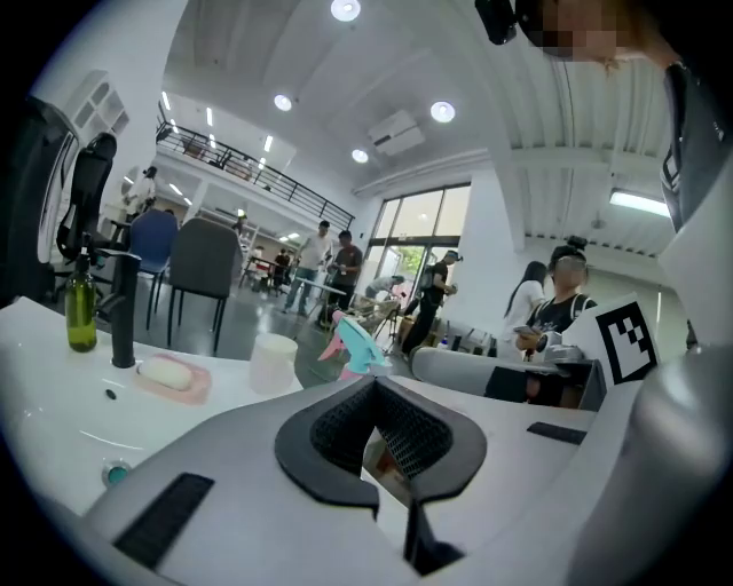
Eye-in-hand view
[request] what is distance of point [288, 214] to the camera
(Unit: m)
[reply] 4.84 meters.
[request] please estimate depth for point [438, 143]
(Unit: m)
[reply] I'd say 3.62 meters.
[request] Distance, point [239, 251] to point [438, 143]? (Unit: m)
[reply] Just about 5.32 meters.
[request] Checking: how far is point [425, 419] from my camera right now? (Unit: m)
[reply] Looks like 0.08 meters.
